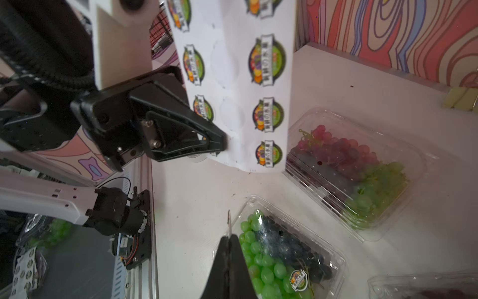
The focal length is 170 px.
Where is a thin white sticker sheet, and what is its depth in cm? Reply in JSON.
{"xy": [234, 37], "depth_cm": 9.4}
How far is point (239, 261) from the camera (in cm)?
7.3
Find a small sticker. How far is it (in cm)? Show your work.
Position in the image: (268, 114)
Edges: (259, 129), (276, 102)
Size in pixels = √((276 - 259)² + (129 - 102)²) = 32 px
Real size ≈ 2.1 cm
Distance = focal length · real size / size in pixels = 170 · 2.1 / 32 = 11.2 cm
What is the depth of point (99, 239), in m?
0.516
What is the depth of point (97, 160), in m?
0.661
